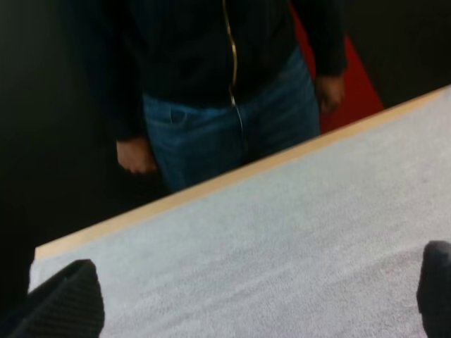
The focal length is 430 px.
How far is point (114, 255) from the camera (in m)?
0.739
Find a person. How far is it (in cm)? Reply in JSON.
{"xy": [226, 91], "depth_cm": 84.5}
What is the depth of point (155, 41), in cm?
75.7
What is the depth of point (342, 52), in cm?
97.2
